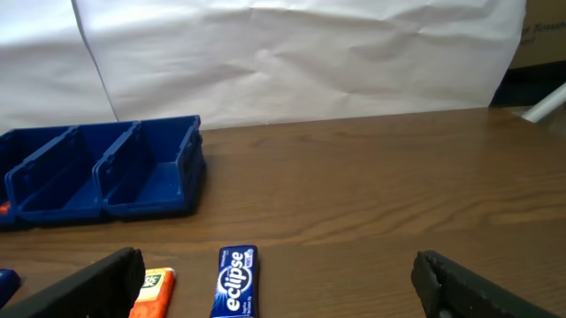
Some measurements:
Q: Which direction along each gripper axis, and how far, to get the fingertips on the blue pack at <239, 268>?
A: 4.1 centimeters left, 13.7 centimeters down, 11.1 centimeters forward
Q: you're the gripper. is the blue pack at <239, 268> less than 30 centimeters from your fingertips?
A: yes
